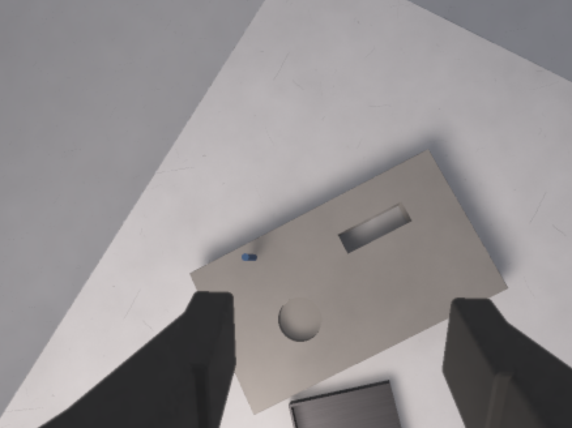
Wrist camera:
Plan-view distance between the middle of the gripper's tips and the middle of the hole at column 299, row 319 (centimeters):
4.4cm
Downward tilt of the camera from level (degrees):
79 degrees
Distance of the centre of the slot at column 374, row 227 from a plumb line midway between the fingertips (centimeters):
4.6cm
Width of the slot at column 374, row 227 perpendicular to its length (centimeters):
1.6cm
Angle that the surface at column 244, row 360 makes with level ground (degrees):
0 degrees
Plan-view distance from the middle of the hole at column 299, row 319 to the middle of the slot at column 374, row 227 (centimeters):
8.7cm
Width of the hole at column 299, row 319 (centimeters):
3.2cm
